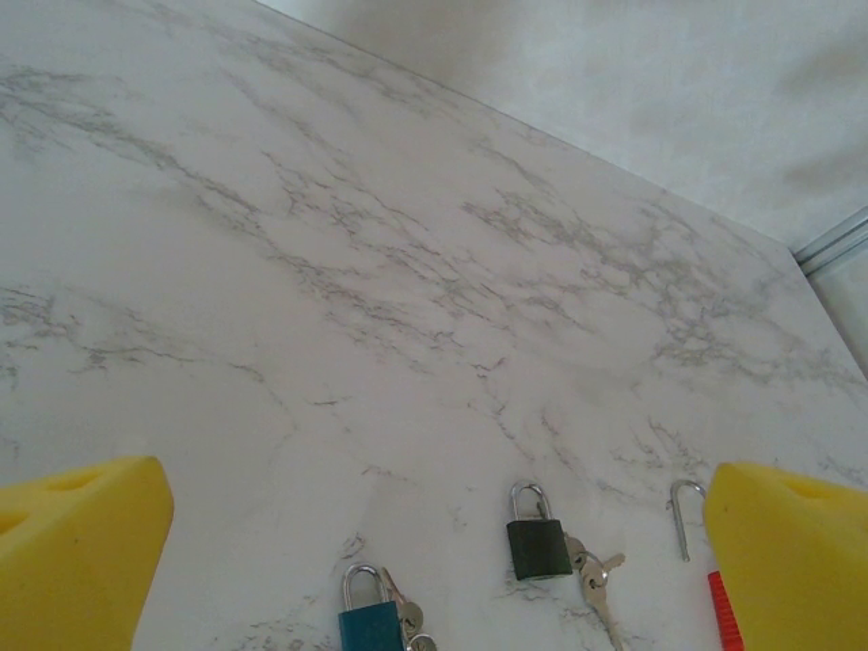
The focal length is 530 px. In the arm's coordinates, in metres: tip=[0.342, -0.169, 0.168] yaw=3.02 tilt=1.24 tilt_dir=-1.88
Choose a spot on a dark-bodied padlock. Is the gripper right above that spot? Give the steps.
Dark-bodied padlock: at (537, 543)
Where the gripper would land: (242, 621)
Error right in the image ≈ 0.136 m
Error up in the image ≈ 0.047 m
Image right, in the arm's axes = (cos(yaw), sin(yaw)) = (cos(3.02), sin(3.02)) = (-0.993, 0.121)
Image up, in the arm's axes = (-sin(yaw), cos(yaw)) = (-0.121, -0.993)
Move = error right × image right + error up × image up = 0.136 × (-0.993, 0.121) + 0.047 × (-0.121, -0.993) = (-0.141, -0.030) m
Target = tip + move = (0.342, -0.169) + (-0.141, -0.030) = (0.201, -0.199) m
Distance to move = √((-0.141)² + (-0.030)²) = 0.144 m
Lined up (within 0.02 m)? 0.144 ≥ 0.02, so no
